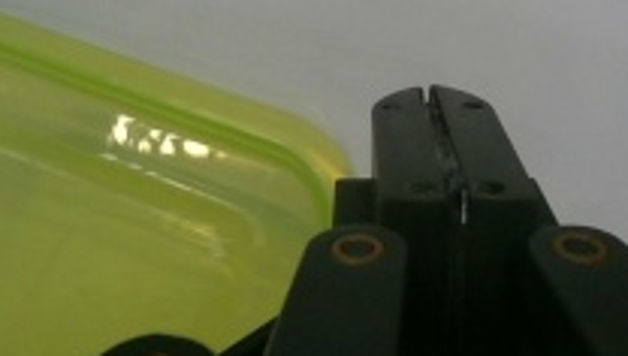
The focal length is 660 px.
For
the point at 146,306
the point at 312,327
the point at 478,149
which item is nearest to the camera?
the point at 312,327

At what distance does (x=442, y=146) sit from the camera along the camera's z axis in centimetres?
9.5

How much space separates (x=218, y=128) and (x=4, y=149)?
56 mm

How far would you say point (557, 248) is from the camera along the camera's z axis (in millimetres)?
72

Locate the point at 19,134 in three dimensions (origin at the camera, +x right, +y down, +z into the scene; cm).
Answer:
(-7.4, -1.2, 17.3)

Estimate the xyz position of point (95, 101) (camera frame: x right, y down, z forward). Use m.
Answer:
(-0.055, -0.020, 0.171)

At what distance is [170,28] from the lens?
19.4 centimetres

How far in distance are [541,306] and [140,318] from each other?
0.112 metres

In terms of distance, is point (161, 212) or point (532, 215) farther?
point (161, 212)

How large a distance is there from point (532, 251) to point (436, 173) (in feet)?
0.062

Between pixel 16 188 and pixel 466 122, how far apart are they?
0.121 m

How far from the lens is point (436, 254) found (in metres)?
0.081

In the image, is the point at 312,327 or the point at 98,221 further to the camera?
the point at 98,221

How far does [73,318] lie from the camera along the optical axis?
0.518ft

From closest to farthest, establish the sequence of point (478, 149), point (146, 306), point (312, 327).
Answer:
point (312, 327)
point (478, 149)
point (146, 306)

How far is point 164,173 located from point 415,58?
0.244 ft

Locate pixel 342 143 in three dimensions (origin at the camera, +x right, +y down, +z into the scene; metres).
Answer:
(0.008, -0.010, 0.180)

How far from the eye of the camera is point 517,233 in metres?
0.079

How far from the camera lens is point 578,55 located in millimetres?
176

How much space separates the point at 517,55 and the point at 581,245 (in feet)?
0.381

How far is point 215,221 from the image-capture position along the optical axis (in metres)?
0.163

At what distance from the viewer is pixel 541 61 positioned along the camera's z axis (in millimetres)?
176
